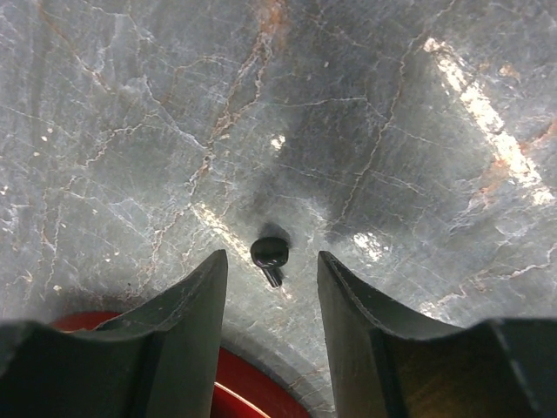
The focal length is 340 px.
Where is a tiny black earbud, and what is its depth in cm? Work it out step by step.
Pixel: (270, 252)
Opposite edges: (254, 262), (285, 262)
Size in the image = 285 - 254 = 31 px
Physical size ~ 1.5 cm
Distance = focal length * physical size / size in the image = 340 * 1.5 / 31 = 16.5 cm
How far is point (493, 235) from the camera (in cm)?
13.6
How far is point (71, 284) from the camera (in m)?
0.23
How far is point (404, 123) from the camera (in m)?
0.12
